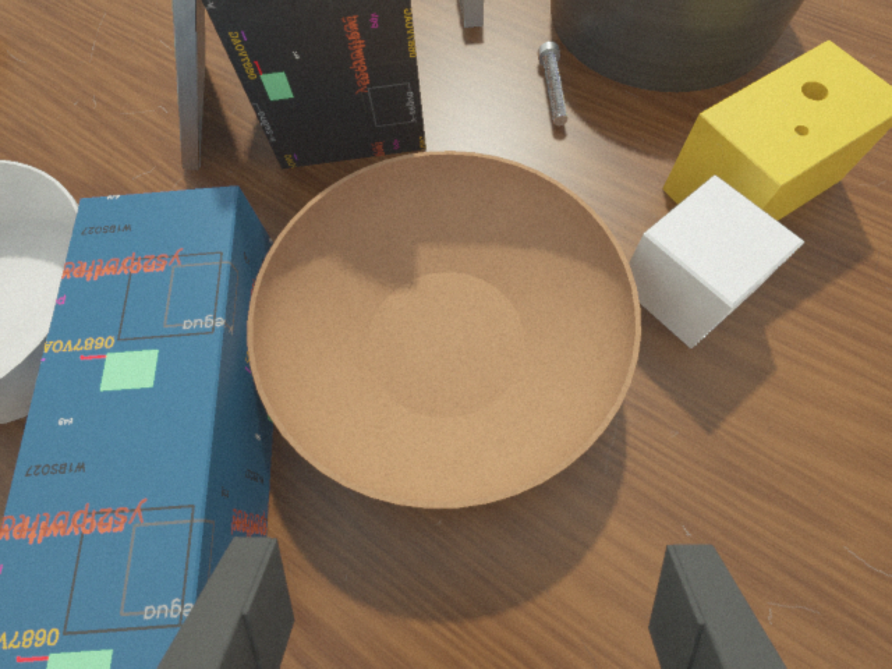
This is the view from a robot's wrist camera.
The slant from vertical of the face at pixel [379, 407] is 64 deg.
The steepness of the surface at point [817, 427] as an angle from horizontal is 0 deg.
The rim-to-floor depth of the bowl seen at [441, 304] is 4 cm.
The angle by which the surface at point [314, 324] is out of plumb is 54 deg.
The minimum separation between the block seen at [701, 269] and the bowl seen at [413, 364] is 1 cm.
